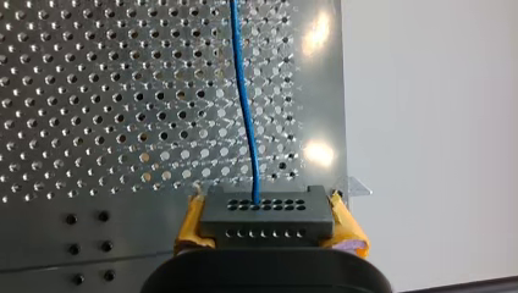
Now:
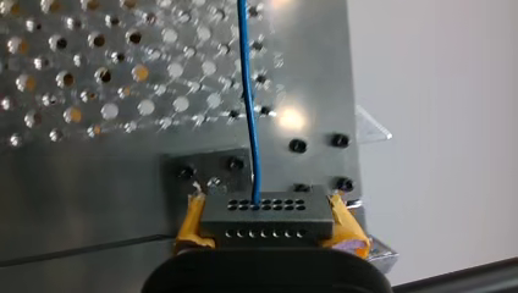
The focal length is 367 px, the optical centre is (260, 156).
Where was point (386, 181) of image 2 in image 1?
[370, 221]
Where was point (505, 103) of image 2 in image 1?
[455, 172]
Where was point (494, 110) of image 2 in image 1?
[447, 177]
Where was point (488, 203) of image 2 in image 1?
[445, 240]
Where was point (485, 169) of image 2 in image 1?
[442, 216]
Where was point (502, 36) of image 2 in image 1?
[451, 129]
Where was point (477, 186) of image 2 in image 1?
[436, 228]
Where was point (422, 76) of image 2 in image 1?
[394, 154]
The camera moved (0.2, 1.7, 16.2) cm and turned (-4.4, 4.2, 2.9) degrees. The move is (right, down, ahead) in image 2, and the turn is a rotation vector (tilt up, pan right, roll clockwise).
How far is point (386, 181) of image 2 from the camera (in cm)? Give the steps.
In image 1: (370, 221)
Lens distortion: small
Without the rotation = (370, 221) rotated by (4.4, -4.2, -2.9) degrees = (343, 187)
Shift in x = 343 − 386 = -43 px
Pixels from centre = 343 − 260 = 83 px
Depth = (focal length × move right − pixels from centre × move ahead) / shift = (367 × 0.2 − 83 × 16.2) / (-43) = (73.4 − 1344.6) / (-43) = -1271.2 / (-43) = 29.6 cm
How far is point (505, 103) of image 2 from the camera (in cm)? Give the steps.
In image 1: (455, 172)
Lens distortion: small
Without the rotation = (455, 172) rotated by (4.4, -4.2, -2.9) degrees = (422, 135)
Shift in x = 422 − 505 = -83 px
Pixels from centre = 422 − 260 = 162 px
Depth = (focal length × move right − pixels from centre × move ahead) / shift = (367 × 0.2 − 162 × 16.2) / (-83) = (73.4 − 2624.4) / (-83) = -2551 / (-83) = 30.7 cm
